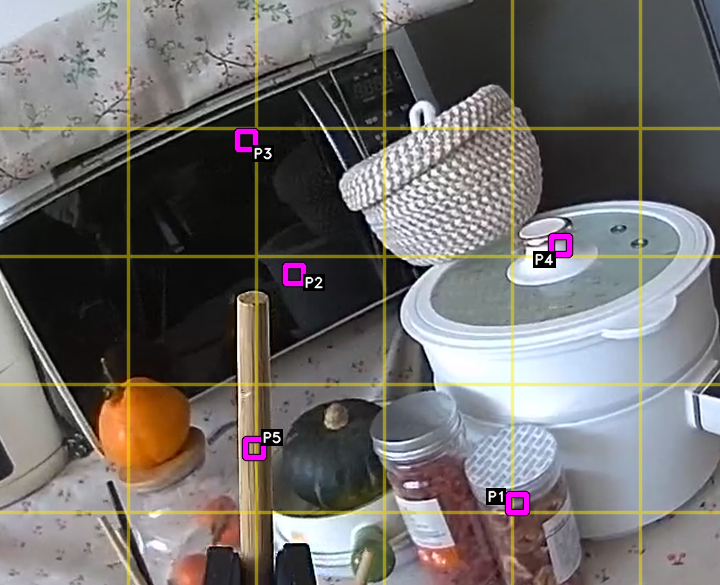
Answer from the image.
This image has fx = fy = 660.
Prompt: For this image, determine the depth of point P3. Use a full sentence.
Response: The distance between the lens and point P3 is 24.2 inches.

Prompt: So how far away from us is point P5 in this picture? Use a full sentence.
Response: Point P5 appears at a camera distance of 4.8 inches.

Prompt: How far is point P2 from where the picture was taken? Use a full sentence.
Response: The camera is separated from point P2 by 26.0 inches.

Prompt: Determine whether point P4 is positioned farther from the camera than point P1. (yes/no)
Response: Yes.

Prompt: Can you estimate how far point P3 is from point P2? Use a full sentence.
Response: Measured in 3D, the distance from point P2 to point P3 is 5.6 inches.

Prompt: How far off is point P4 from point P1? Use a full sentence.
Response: Taking depth into account, point P1 and point P4 are 7.1 inches apart.

